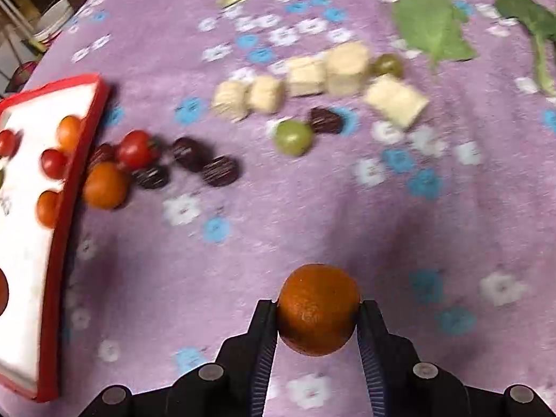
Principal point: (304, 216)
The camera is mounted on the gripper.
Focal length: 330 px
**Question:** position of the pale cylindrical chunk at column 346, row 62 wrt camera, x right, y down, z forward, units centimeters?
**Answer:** (2.2, -11.4, 20.8)

